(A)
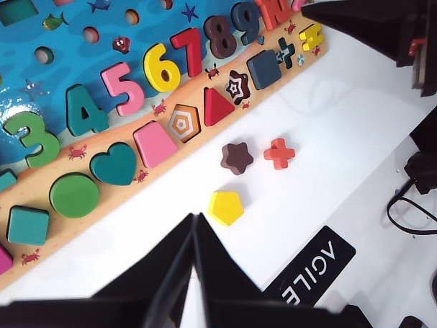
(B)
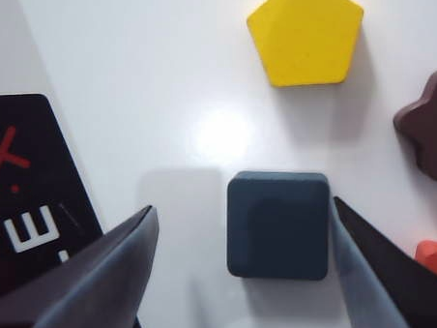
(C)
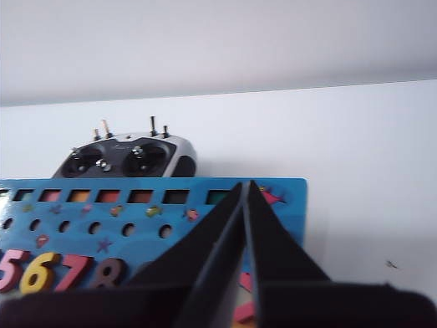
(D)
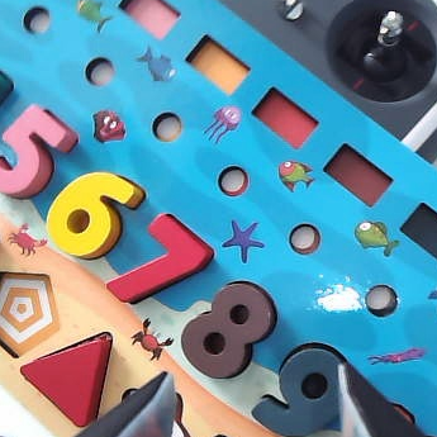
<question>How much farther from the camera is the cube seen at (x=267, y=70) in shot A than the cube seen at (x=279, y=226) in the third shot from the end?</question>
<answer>8.5 inches</answer>
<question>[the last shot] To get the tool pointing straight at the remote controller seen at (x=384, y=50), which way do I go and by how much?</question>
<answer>2.0 inches to the right, then 2.6 inches up</answer>
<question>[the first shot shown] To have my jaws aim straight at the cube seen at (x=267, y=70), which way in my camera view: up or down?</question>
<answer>up</answer>
